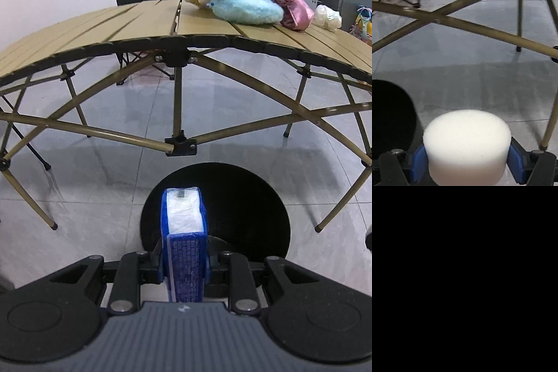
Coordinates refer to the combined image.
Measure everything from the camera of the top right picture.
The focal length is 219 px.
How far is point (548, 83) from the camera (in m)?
0.699
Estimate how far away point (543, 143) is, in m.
0.520
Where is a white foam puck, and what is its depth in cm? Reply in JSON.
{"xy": [467, 148], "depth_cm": 11.0}
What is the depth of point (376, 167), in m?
0.091
